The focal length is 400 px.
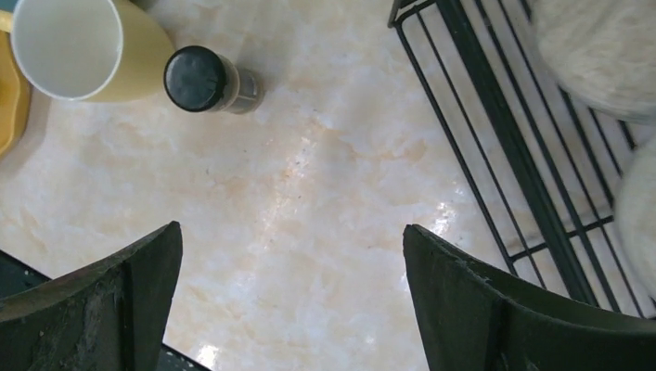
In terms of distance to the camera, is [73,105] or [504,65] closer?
[504,65]

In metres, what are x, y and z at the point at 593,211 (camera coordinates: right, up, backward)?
(0.211, -0.020, -0.332)

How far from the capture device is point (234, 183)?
35.8 centimetres

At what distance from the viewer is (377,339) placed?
1.209 feet

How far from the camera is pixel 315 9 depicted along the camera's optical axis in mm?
329

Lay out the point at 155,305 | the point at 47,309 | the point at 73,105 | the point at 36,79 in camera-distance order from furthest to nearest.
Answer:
the point at 73,105 → the point at 36,79 → the point at 155,305 → the point at 47,309

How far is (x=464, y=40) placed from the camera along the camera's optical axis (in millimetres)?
170

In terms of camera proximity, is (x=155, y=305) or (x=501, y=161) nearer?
(x=155, y=305)

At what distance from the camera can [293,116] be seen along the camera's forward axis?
34.4 centimetres

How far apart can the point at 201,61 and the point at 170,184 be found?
16.1 centimetres

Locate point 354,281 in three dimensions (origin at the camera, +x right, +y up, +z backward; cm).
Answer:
(2.3, -8.5, -36.2)

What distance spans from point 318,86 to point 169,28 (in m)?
0.143

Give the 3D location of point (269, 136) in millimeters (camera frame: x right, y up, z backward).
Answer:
(-52, 43, -349)

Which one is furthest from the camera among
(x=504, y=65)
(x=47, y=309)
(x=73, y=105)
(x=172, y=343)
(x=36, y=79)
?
(x=172, y=343)

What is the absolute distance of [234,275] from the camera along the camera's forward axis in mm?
372

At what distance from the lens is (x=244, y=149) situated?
0.352 metres

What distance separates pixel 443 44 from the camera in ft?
1.063

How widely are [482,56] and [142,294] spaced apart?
6.12 inches

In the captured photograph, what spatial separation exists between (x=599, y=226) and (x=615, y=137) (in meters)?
0.071

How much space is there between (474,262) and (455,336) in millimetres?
19

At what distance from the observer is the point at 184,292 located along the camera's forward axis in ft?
1.243

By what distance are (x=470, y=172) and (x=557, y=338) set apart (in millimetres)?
290

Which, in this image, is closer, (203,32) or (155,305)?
(155,305)
